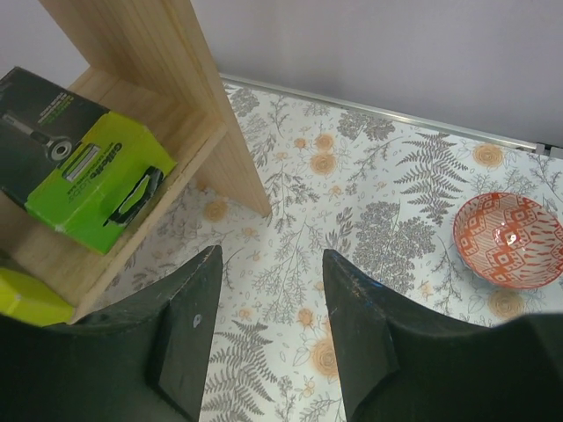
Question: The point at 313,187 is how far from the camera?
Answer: 521 millimeters

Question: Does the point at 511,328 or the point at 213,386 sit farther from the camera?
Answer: the point at 213,386

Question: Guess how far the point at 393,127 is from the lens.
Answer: 545 millimeters

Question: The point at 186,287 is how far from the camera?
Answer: 97 millimeters

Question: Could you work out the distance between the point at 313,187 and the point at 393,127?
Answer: 165 millimeters

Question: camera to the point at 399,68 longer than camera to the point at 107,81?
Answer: yes

